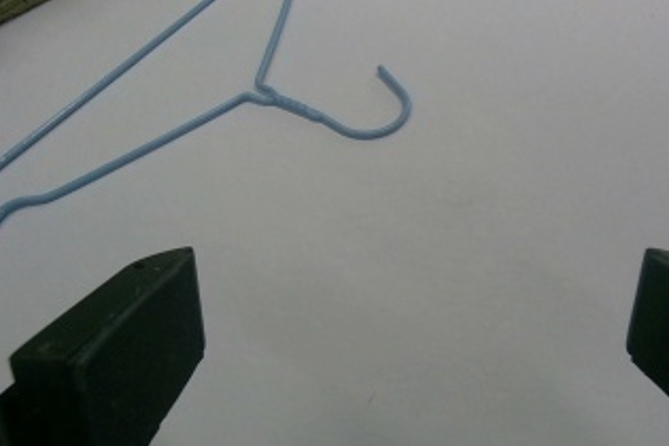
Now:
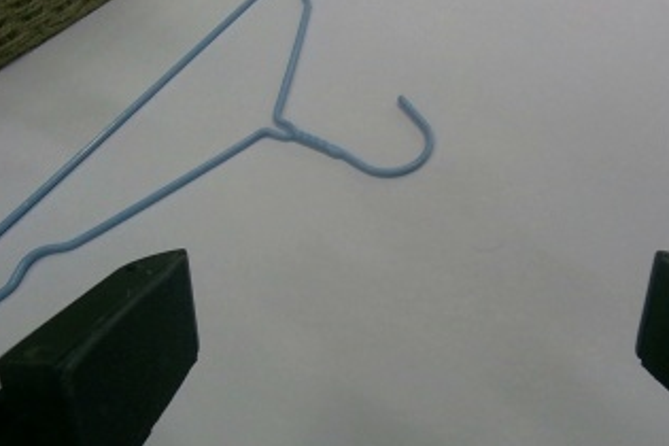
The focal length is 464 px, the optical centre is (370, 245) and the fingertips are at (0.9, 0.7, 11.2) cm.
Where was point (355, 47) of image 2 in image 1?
[337, 22]
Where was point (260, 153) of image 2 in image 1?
[240, 116]
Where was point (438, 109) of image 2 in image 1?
[416, 78]
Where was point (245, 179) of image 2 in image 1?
[225, 140]
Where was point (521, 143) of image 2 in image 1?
[495, 110]
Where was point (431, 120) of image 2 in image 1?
[409, 88]
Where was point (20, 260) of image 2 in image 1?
out of view
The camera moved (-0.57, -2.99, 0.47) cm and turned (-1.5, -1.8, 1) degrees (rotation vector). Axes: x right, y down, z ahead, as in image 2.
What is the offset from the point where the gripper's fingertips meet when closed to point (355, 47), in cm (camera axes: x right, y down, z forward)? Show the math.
In image 1: (337, 22)
Lens distortion: small
Corrected for the turn = (337, 22) rotated by (1.5, 1.8, -1) degrees = (347, 8)
Disparity in y = 8 - 47 = -39 px
Pixels from centre = 8 - 245 = -237 px
Depth = (focal length · move down - pixels from centre · move ahead) / disparity = (464 · (-2.99) - (-237) · 0.47) / (-39) = (-1387.36 - (-111.39)) / (-39) = -1275.97 / (-39) = 32.7 cm
Right of the camera = (x - centre x) · depth / focal length = (355 - 370) · 32.7 / 464 = -1.1 cm
Down from the camera = (y - centre y) · depth / focal length = (47 - 245) · 32.7 / 464 = -14.0 cm
Offset = (right, down, depth) - fingertips = (-1.1, -14.0, 32.7) - (0.9, 0.7, 11.2) = (-2.0, -14.7, 21.5) cm
Would closing now pinch that exact spot? no
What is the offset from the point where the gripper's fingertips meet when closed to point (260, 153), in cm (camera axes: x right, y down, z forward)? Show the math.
In image 1: (240, 116)
Lens distortion: small
Corrected for the turn = (240, 116) rotated by (1.5, 1.8, -1) degrees = (252, 106)
Disparity in y = 106 - 153 = -47 px
Pixels from centre = 106 - 245 = -139 px
Depth = (focal length · move down - pixels from centre · move ahead) / disparity = (464 · (-2.99) - (-139) · 0.47) / (-47) = (-1387.36 - (-65.33)) / (-47) = -1322.03 / (-47) = 28.1 cm
Right of the camera = (x - centre x) · depth / focal length = (260 - 370) · 28.1 / 464 = -6.7 cm
Down from the camera = (y - centre y) · depth / focal length = (153 - 245) · 28.1 / 464 = -5.6 cm
Offset = (right, down, depth) - fingertips = (-6.7, -5.6, 28.1) - (0.9, 0.7, 11.2) = (-7.6, -6.3, 16.9) cm
Would closing now pinch that exact spot? no
